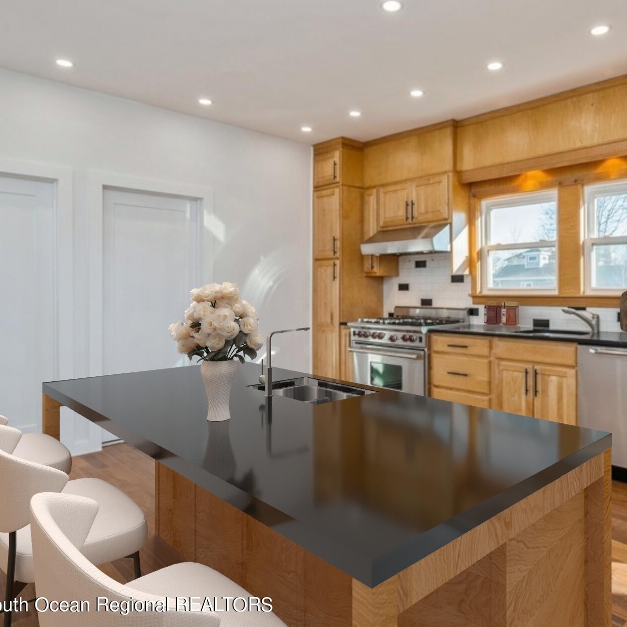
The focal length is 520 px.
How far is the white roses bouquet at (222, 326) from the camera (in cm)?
168.5
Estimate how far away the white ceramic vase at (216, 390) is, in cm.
169.3
